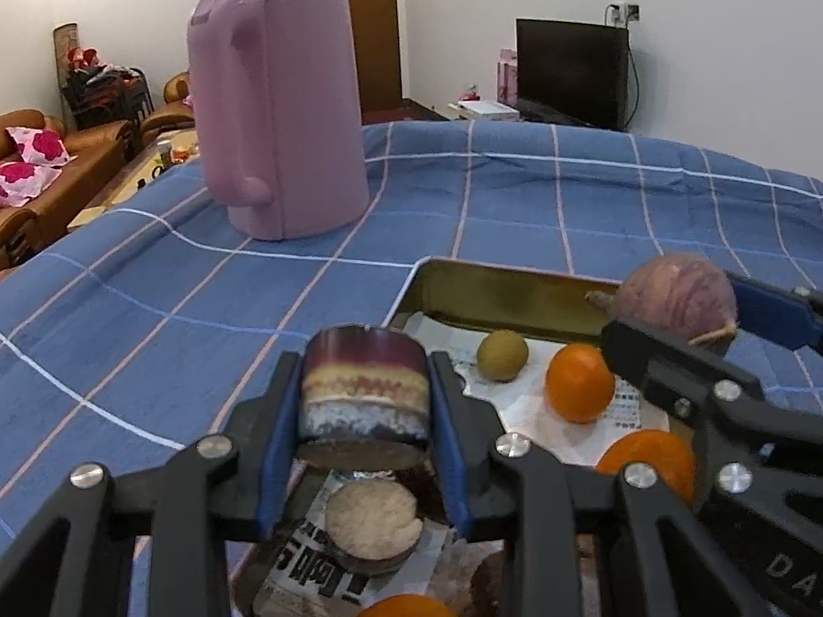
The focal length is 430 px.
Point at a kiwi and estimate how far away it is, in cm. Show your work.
Position in the image: (503, 354)
Edges: (490, 379), (514, 331)
Apparent size = √((514 − 490)² + (379 − 331)²) = 54 px
Physical size ≈ 2.7 cm
Depth = focal length × physical size / apparent size = 430 × 2.7 / 54 = 21.5 cm
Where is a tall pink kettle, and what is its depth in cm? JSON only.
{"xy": [275, 96], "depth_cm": 31.3}
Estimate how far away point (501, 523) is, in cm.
6.4
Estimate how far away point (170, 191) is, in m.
0.413
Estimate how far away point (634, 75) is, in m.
1.375
